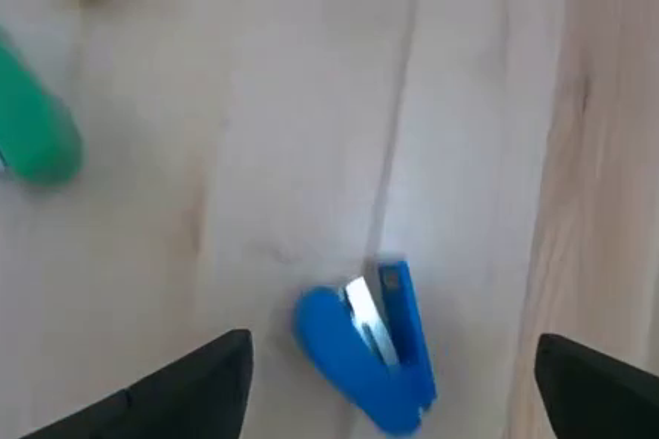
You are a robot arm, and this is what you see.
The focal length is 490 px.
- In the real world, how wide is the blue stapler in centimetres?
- Roughly 2.7 centimeters
